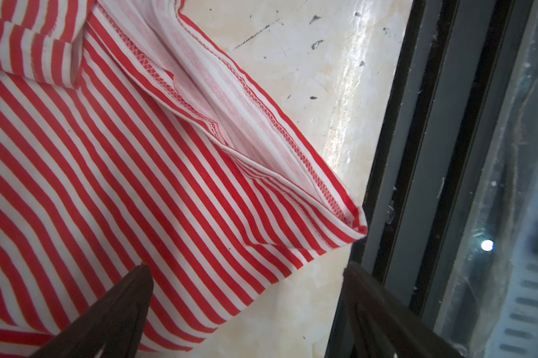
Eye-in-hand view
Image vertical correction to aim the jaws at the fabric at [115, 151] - up
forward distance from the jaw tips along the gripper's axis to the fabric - 0.07 m
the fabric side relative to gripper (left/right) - left
